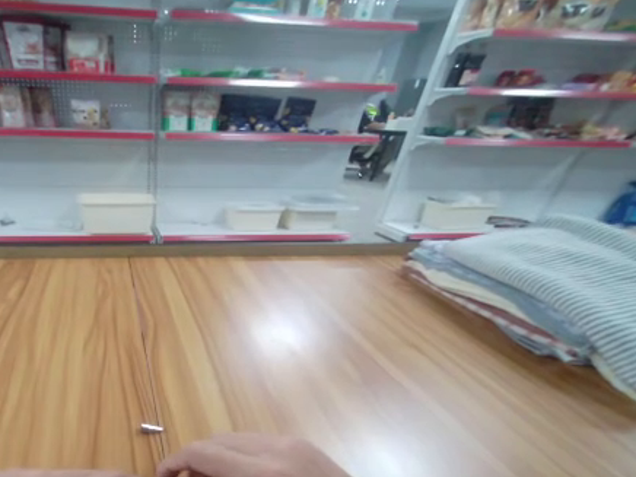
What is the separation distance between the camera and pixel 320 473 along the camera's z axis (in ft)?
0.698

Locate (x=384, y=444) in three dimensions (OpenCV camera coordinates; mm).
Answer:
(56, 201, 333)

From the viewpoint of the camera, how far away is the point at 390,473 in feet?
0.988

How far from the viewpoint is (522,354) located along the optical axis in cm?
54.6

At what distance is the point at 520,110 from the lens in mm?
3359

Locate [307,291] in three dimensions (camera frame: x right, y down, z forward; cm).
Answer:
(-1.2, 9.4, 65.9)

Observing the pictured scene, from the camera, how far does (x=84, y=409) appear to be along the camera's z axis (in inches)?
11.79

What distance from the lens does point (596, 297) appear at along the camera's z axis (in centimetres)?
54.1

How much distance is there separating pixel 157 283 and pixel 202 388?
11.36 inches

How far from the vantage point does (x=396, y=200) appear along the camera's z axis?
3.483 meters

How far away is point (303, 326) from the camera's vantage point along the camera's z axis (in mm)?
536

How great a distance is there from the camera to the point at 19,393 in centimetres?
30.1

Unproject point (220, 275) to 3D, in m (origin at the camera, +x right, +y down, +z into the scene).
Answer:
(-0.136, 0.064, 0.672)
